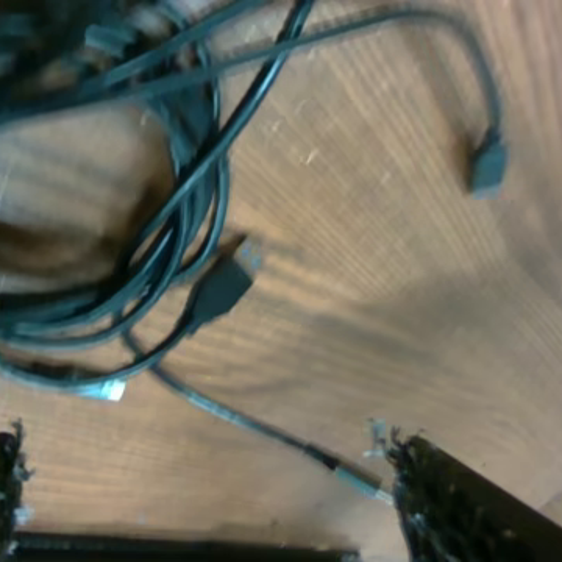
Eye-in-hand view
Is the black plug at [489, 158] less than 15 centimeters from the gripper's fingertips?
No
